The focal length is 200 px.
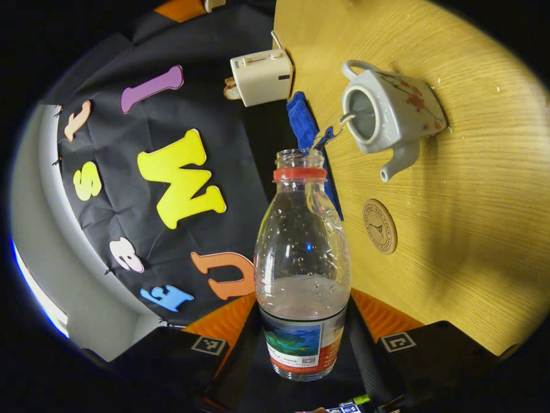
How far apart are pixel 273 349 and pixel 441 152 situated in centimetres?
21.3

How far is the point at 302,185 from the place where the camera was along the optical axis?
0.317 ft

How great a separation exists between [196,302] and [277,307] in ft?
3.110

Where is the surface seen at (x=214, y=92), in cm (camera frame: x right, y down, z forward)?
(-22.5, -43.8, 52.2)

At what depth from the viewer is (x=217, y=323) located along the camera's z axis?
0.088 m

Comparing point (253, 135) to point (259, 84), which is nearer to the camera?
point (259, 84)

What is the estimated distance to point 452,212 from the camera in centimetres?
10.7

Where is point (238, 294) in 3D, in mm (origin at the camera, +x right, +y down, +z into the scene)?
(-171, 420, 732)

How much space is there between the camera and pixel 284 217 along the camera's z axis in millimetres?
98

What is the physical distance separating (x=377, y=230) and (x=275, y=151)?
1.398ft

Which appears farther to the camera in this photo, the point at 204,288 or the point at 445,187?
the point at 204,288

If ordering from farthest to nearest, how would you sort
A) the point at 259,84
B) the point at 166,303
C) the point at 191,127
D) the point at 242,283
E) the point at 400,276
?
the point at 166,303, the point at 242,283, the point at 191,127, the point at 259,84, the point at 400,276

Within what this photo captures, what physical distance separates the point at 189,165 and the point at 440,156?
655mm

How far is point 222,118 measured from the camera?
1.808 ft

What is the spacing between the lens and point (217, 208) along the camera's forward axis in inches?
24.66

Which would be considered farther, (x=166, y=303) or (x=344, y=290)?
(x=166, y=303)

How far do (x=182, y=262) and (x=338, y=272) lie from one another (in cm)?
79.8

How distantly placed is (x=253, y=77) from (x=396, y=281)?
1.806 feet

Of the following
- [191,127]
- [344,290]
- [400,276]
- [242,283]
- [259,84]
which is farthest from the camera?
[242,283]

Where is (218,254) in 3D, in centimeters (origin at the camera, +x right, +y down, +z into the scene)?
(-21.7, 20.3, 68.0)

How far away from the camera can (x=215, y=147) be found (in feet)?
1.896

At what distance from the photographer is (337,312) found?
8.9cm

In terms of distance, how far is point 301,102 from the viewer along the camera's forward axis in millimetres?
408
